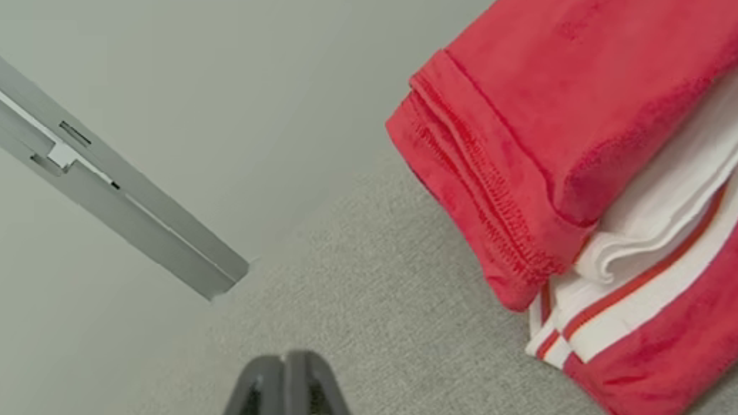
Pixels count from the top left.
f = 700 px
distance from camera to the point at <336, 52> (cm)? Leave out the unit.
75.0

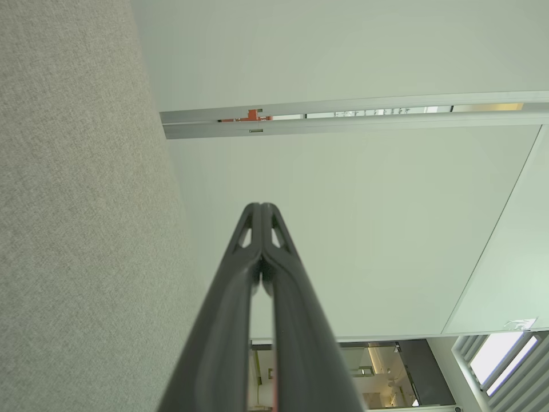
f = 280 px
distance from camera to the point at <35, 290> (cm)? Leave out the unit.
16.2

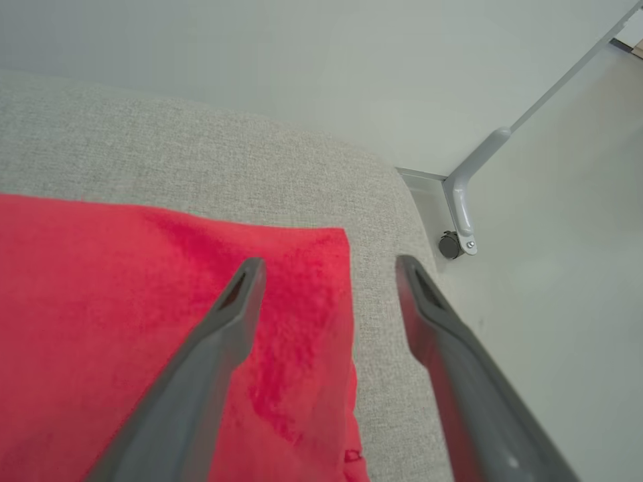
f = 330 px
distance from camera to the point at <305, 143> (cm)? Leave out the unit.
28.1

